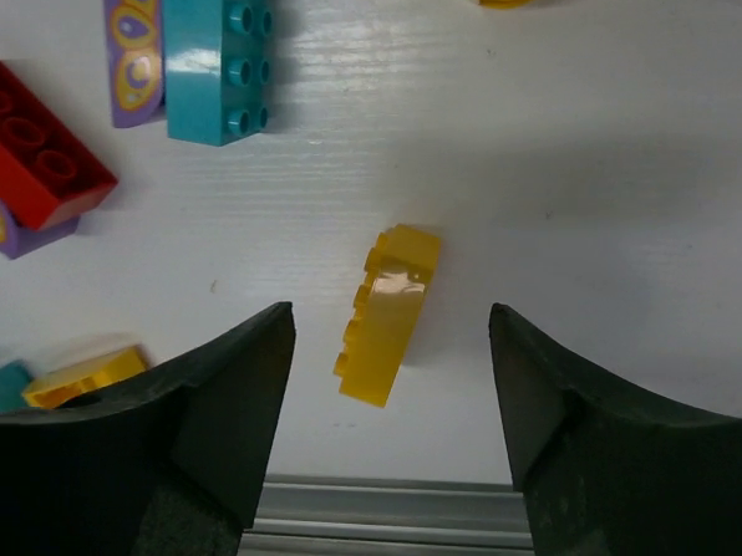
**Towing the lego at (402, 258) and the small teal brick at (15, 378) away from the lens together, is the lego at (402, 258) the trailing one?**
yes

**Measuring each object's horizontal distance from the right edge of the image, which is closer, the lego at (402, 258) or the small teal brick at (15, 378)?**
the lego

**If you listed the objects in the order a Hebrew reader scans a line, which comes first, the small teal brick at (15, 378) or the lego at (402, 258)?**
the lego

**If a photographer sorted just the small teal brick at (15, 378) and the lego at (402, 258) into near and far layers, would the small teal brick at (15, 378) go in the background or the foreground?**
the background

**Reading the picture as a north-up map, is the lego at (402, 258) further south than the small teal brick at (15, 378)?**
no

